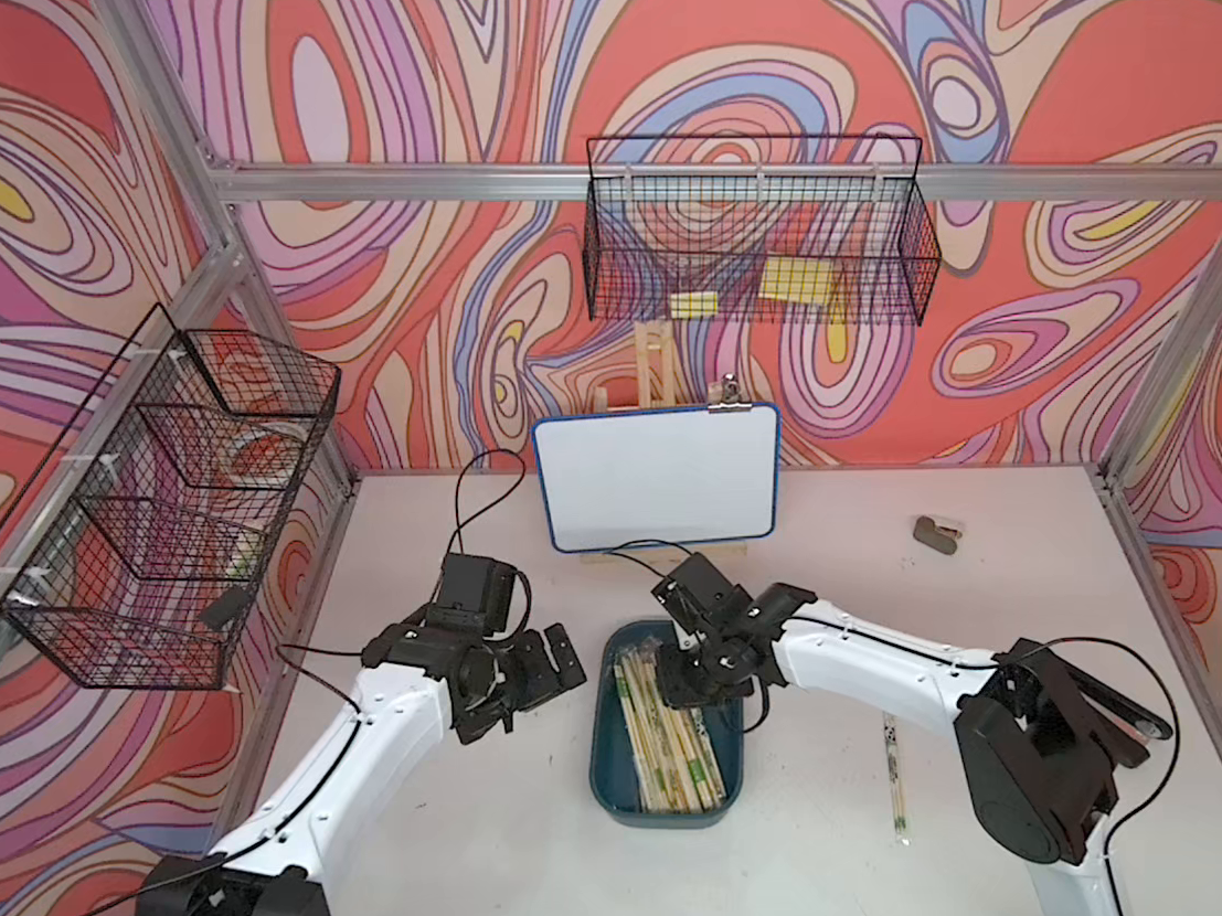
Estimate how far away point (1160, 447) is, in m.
1.162
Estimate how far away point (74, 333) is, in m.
0.730
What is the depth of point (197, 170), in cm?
87.8
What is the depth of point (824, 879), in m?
0.854
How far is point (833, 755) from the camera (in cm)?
93.9
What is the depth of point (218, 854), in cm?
44.1
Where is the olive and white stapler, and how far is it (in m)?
(926, 531), 1.128 m
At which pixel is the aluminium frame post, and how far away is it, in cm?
(1198, 327), 104.9 cm
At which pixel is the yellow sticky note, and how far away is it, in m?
(790, 279), 0.912 m
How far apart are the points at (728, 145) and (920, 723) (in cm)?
67.7
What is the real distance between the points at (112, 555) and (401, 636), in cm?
33.1
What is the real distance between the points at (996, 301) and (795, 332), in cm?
26.5
